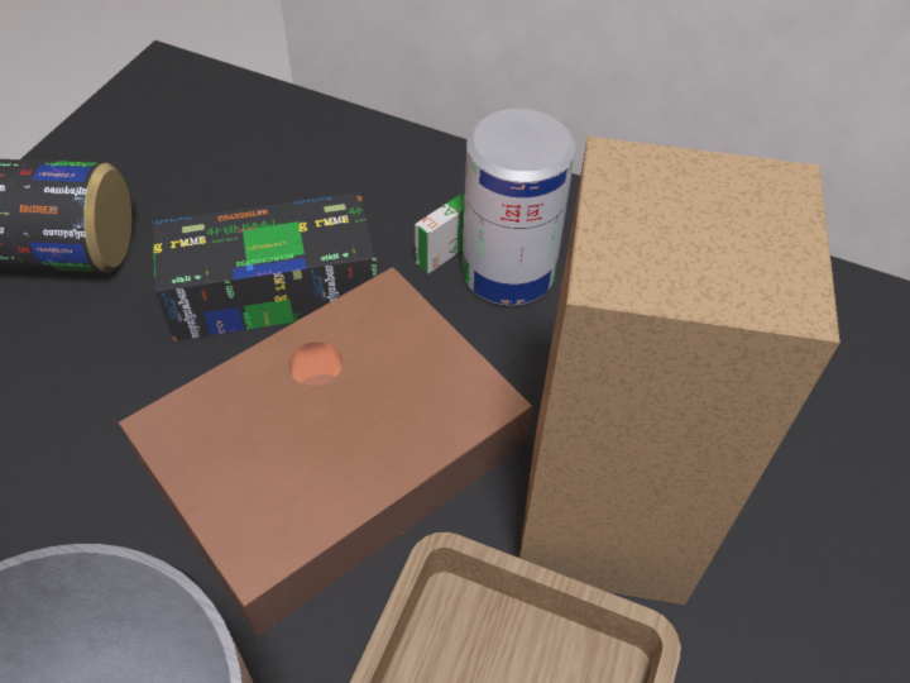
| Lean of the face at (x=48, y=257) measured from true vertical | 3 deg |
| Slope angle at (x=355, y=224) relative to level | 0 deg |
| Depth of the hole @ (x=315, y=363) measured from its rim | 3.4 centimeters |
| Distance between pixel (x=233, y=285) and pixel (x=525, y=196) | 19.2 centimeters |
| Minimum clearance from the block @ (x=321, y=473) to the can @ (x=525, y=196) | 5.0 centimeters |
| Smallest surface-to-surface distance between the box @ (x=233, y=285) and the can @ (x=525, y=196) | 6.2 centimeters |
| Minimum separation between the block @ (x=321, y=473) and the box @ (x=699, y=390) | 0.5 centimeters |
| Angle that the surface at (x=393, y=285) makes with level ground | 0 deg |
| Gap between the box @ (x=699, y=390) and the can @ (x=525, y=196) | 10.5 centimeters |
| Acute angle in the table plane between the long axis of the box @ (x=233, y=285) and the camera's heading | 76 deg |
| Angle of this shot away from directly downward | 37 deg |
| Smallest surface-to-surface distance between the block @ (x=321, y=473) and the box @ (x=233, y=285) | 0.6 centimeters |
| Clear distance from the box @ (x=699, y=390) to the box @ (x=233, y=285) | 14.5 centimeters |
